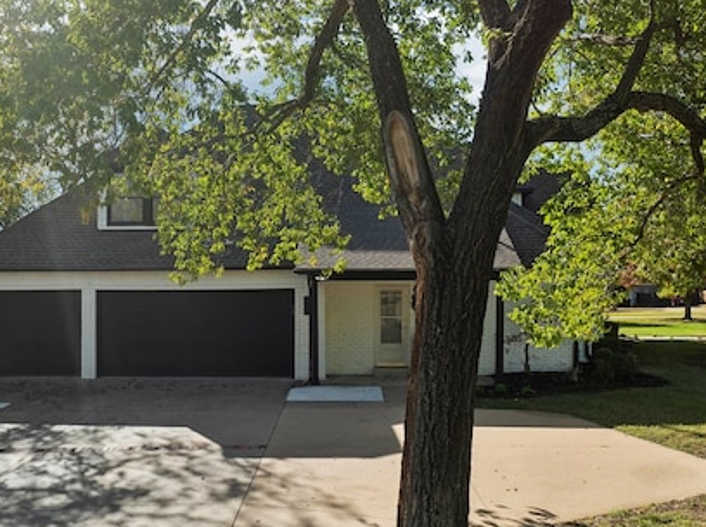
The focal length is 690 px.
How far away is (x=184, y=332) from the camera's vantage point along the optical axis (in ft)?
47.9

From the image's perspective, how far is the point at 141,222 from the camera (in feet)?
50.1

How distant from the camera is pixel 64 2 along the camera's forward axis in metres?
5.40

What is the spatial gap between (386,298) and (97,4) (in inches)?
443

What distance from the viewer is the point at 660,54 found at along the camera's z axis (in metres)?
7.54

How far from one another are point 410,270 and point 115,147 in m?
8.41

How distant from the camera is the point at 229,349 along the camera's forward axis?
1462cm

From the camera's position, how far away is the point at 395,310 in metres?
15.8

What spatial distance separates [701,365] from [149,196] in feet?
49.2

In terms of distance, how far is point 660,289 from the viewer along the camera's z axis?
1065cm

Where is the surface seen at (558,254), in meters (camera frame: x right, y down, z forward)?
(2.33, -0.10, 8.25)

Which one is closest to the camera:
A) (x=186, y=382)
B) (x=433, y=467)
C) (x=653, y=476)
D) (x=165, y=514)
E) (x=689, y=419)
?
(x=433, y=467)

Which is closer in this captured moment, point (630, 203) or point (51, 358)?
point (630, 203)

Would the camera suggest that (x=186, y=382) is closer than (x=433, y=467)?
No

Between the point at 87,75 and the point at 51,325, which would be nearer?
the point at 87,75

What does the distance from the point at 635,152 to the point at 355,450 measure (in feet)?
16.4

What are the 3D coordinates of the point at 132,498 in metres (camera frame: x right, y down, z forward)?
(-2.25, 2.39, 6.91)

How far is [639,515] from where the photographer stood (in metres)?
6.59

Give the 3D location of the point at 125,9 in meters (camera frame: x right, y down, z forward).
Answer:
(-1.77, -1.97, 5.19)

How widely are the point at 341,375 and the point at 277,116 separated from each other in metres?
8.92

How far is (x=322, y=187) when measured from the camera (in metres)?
15.9

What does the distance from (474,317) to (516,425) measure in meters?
6.54

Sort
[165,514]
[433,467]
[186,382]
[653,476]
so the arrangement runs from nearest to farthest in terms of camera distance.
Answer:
[433,467], [165,514], [653,476], [186,382]
